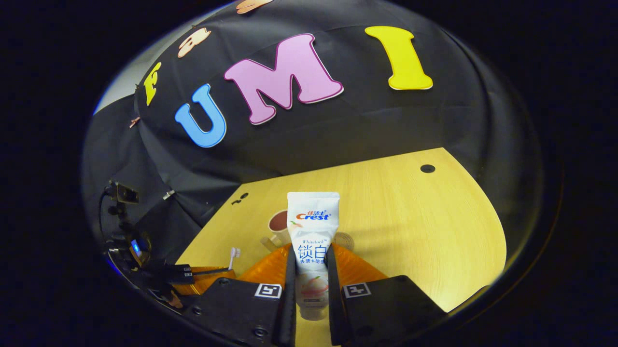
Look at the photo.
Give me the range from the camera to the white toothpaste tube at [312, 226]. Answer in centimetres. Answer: 12.9 cm
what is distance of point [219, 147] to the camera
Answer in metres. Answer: 0.651 m
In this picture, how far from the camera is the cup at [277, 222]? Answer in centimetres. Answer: 37.7 cm
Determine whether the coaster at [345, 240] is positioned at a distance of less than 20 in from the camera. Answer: Yes
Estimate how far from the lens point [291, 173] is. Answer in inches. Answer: 29.3 in
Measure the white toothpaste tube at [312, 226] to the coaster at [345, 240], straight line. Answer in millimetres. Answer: 256 mm
